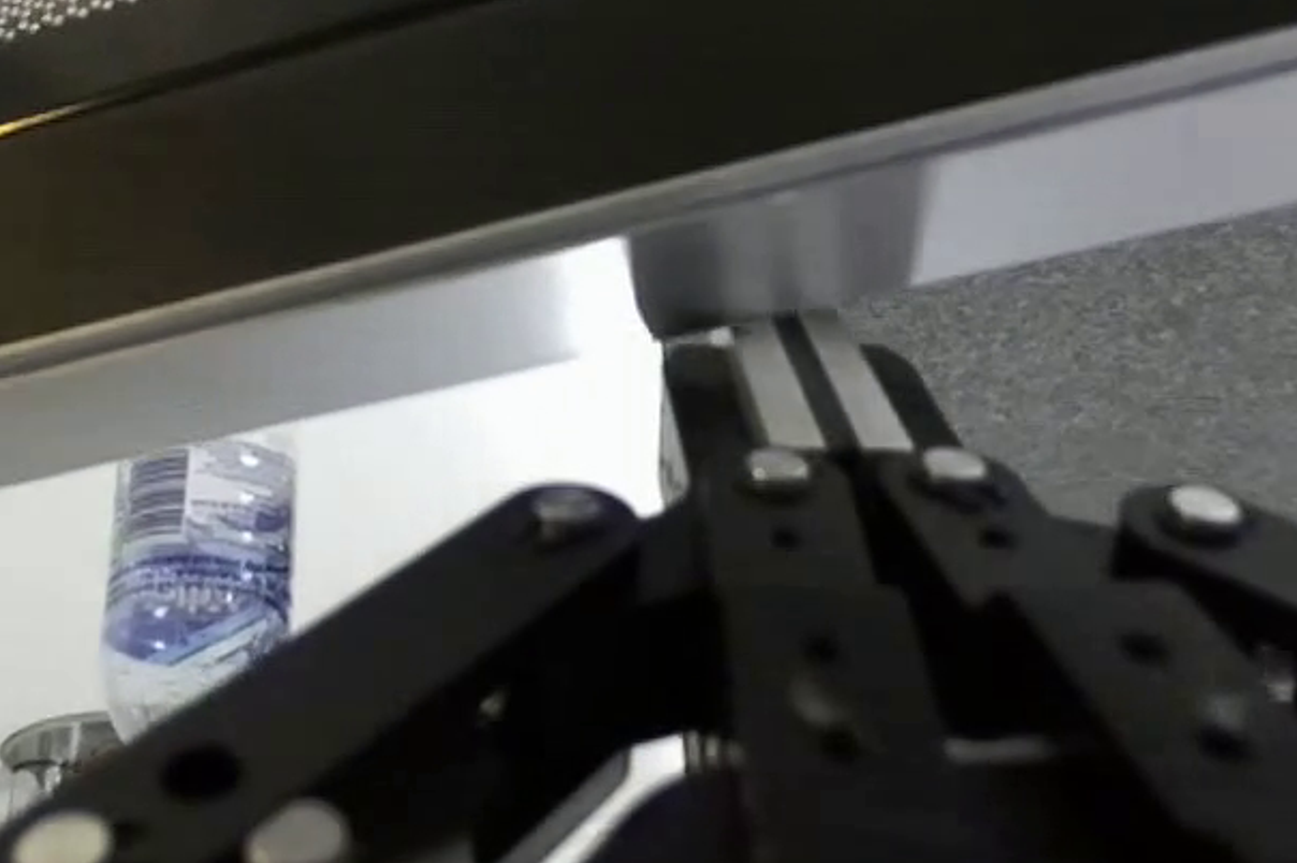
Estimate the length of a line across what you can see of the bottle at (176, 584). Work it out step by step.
Actual size: about 7.4 cm
Opposite edges: (107, 582), (292, 589)
Size in pixels = sqrt((292 - 107)^2 + (589 - 582)^2) = 185 px
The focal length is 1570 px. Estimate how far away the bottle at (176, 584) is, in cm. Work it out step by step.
Distance = focal length * actual size / size in pixels = 1570 * 7.4 / 185 = 62.8 cm
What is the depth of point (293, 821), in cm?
9.0
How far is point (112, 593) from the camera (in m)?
0.624
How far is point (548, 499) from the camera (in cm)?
12.2
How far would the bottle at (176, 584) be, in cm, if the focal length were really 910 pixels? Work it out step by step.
Distance = focal length * actual size / size in pixels = 910 * 7.4 / 185 = 36.4 cm
